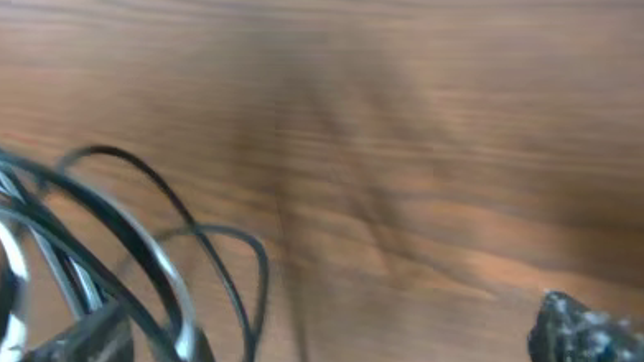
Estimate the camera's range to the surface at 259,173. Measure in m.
0.37 m
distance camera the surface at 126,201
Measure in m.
0.40 m
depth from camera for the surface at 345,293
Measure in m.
0.31 m
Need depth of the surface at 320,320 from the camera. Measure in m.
0.31 m
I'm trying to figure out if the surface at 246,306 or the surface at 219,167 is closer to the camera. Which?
the surface at 246,306
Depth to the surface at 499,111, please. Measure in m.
0.32 m
